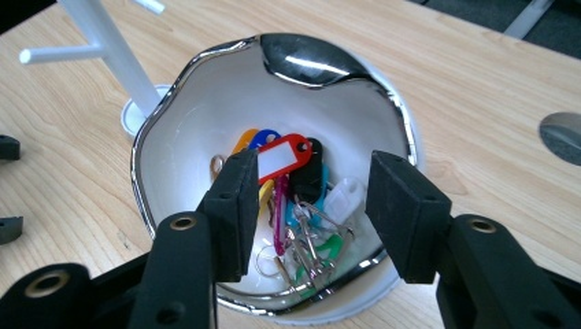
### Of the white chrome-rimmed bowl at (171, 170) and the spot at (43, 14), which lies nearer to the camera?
Weighing the white chrome-rimmed bowl at (171, 170) against the spot at (43, 14) for camera distance, the nearer is the white chrome-rimmed bowl at (171, 170).

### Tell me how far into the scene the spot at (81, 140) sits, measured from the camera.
The distance from the camera to the spot at (81, 140) is 26.3 centimeters.

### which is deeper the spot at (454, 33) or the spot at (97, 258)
From the camera's viewpoint, the farther of the spot at (454, 33) and the spot at (97, 258) is the spot at (454, 33).

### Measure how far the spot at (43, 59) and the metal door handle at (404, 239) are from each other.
I don't see a metal door handle.

